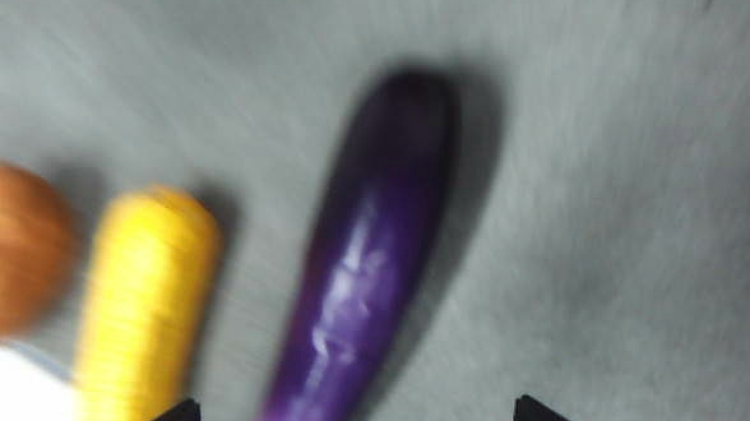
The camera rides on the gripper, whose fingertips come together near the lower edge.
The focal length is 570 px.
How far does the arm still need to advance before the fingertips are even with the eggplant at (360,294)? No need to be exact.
Around 3 inches to go.
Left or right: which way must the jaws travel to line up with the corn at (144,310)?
Left.
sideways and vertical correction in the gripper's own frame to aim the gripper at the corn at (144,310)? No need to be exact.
Go 3 inches to the left and 1 inch down.
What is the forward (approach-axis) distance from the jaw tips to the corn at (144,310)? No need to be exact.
The corn at (144,310) is 5 inches ahead.
